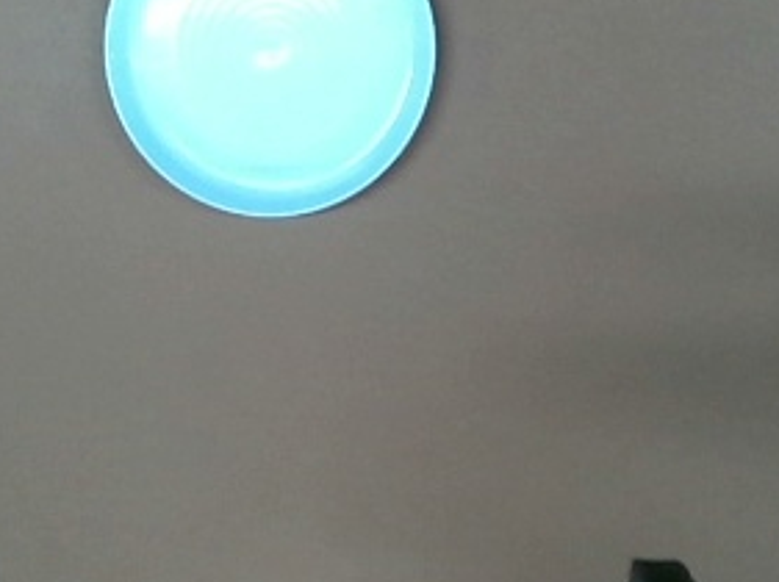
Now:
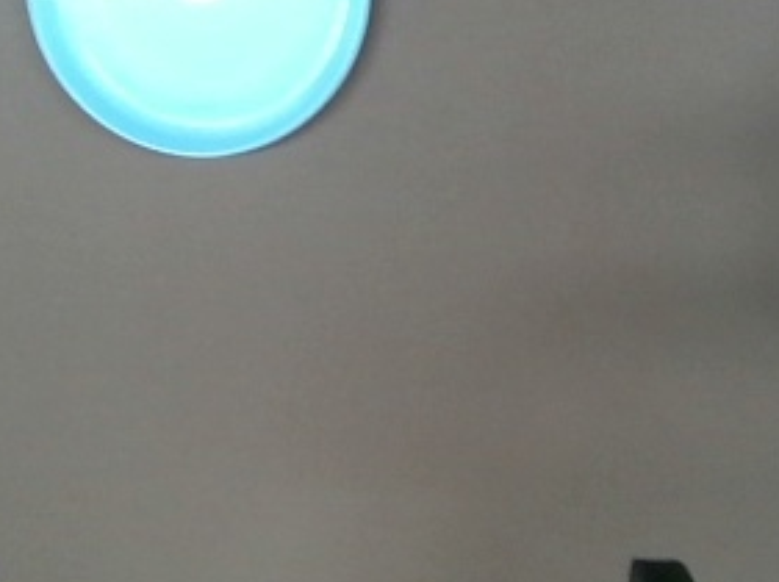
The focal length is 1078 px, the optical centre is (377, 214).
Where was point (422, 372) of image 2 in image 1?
[465, 439]
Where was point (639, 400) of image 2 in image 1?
[678, 477]
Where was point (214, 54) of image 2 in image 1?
[280, 117]
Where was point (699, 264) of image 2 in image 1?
[744, 345]
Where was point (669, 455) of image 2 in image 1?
[707, 534]
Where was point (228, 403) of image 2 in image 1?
[272, 460]
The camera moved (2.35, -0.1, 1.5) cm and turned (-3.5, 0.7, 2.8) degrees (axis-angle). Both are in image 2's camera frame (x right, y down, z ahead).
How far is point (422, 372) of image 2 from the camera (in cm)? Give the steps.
In image 1: (465, 439)
Lens distortion: small
Corrected for the turn = (465, 439) rotated by (3.5, -0.7, -2.8) degrees = (460, 367)
Parallax in x = 460 - 422 = 38 px
Pixels from centre = 460 - 377 = 83 px
Depth = (focal length · move right - pixels from centre · move ahead) / parallax = (1078 · 2.35 - 83 · 1.5) / 38 = (2533.3 - 124.5) / 38 = 2408.8 / 38 = 63.4 cm
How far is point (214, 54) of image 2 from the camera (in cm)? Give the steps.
In image 1: (280, 117)
Lens distortion: small
Corrected for the turn = (280, 117) rotated by (3.5, -0.7, -2.8) degrees = (260, 55)
Parallax in x = 260 - 214 = 46 px
Pixels from centre = 260 - 377 = -117 px
Depth = (focal length · move right - pixels from centre · move ahead) / parallax = (1078 · 2.35 - (-117) · 1.5) / 46 = (2533.3 - (-175.5)) / 46 = 2708.8 / 46 = 58.9 cm
